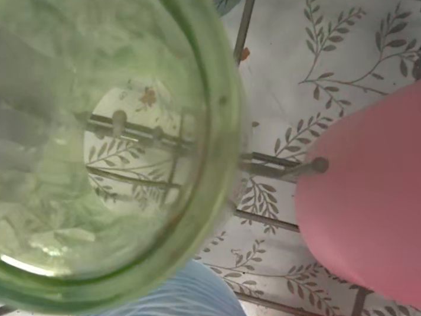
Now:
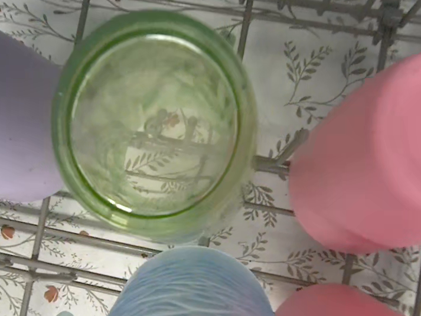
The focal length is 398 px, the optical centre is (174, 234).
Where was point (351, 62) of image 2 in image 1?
[389, 30]
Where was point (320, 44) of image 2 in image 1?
[352, 4]
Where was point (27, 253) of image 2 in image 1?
out of view
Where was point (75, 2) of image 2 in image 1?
out of view
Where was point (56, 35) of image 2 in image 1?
out of view
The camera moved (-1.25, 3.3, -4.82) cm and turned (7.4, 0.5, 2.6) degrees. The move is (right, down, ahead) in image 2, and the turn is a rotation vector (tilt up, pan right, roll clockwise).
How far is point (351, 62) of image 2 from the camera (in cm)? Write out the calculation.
Match in image 1: (389, 30)
Lens distortion: small, but non-square pixels can throw off triangulation
Estimated depth ≈ 29.1 cm
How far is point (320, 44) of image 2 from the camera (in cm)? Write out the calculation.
Match in image 1: (352, 4)
Lens distortion: small, but non-square pixels can throw off triangulation
Estimated depth ≈ 29.3 cm
